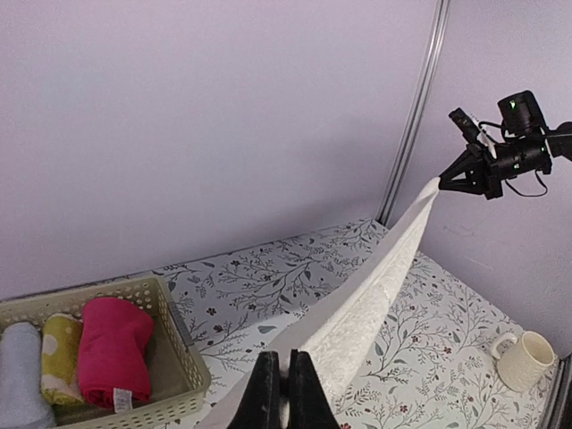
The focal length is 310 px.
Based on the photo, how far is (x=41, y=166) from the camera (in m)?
0.349

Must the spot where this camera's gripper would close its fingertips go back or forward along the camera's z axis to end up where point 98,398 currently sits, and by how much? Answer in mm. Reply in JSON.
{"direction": "forward", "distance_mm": 189}

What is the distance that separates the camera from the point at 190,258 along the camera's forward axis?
60.4 centimetres

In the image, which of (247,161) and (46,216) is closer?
(46,216)

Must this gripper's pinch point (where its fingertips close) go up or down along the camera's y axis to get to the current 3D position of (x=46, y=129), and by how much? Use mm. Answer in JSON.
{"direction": "up", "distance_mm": 167}

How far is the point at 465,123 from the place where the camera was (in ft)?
1.259

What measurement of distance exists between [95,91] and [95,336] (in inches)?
13.26

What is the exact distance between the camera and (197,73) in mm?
434

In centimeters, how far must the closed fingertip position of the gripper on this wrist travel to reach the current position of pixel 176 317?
32.7

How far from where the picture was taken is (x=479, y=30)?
23.55 inches

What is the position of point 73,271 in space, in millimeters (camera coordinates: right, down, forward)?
(-376, 109, 451)

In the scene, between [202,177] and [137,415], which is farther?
[202,177]

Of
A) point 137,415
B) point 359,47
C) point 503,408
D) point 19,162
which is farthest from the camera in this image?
point 359,47

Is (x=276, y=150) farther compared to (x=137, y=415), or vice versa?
(x=276, y=150)

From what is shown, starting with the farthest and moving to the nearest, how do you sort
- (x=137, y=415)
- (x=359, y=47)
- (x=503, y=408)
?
(x=359, y=47) → (x=503, y=408) → (x=137, y=415)

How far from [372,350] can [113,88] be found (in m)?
0.591

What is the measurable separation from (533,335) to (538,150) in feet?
1.202

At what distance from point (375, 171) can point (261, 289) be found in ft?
1.588

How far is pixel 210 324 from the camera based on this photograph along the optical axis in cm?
47.4

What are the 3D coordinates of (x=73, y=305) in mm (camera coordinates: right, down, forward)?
(-310, 140, 363)

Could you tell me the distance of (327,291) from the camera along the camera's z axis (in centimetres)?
60.2

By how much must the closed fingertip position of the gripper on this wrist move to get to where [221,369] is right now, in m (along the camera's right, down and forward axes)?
(-0.092, 0.183, 0.309)

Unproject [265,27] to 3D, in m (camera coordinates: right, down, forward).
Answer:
(-0.029, -0.312, 0.455)

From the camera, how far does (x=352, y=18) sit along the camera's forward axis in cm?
53.9

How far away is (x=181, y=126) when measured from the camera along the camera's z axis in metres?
0.464

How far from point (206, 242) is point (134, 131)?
274 mm

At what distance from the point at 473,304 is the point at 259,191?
584 mm
